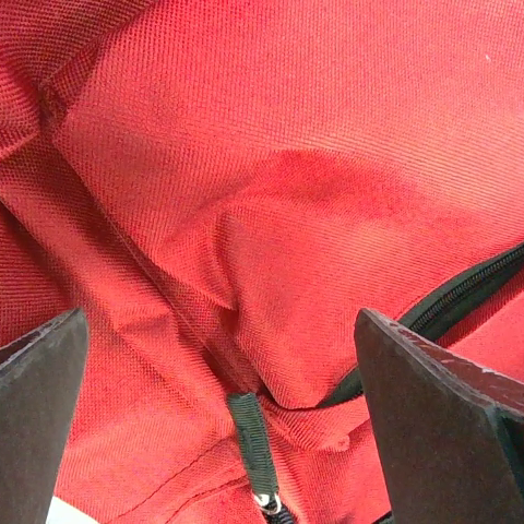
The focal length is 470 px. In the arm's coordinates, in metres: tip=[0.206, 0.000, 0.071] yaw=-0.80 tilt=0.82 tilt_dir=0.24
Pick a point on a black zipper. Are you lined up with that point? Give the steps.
Black zipper: at (510, 262)
Where the gripper would land, going straight down: (196, 307)
Offset right in the picture ≈ 0.135 m
Offset up in the picture ≈ 0.008 m
Picture right, in the arm's axes = (cos(yaw), sin(yaw)) = (cos(-0.80), sin(-0.80)) = (0.697, -0.717)
Picture up, in the arm's axes = (-sin(yaw), cos(yaw)) = (0.717, 0.697)
Move = offset right · picture right + offset up · picture up = 0.135 · (0.697, -0.717) + 0.008 · (0.717, 0.697) = (0.100, -0.091) m
Goal = tip + move = (0.206, 0.000) + (0.100, -0.091) = (0.306, -0.091) m
Distance to move = √(0.100² + (-0.091)²) = 0.135 m
Lined up (within 0.02 m)? 0.135 ≥ 0.02, so no
